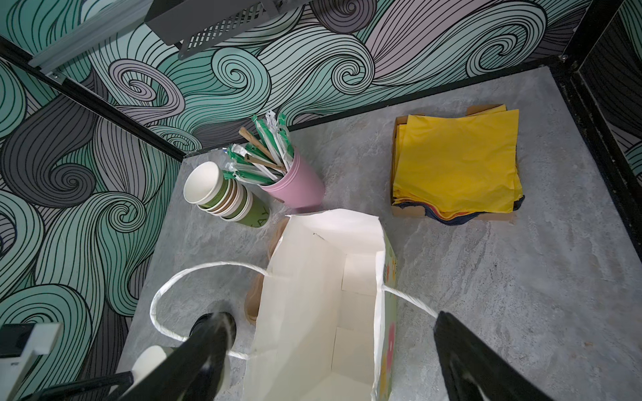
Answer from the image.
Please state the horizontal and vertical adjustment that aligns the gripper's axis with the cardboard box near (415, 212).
0.172 m to the right, 0.136 m down.
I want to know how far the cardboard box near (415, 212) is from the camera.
0.443 m.
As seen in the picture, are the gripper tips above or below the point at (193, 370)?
Above.
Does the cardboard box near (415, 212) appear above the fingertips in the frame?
Yes.
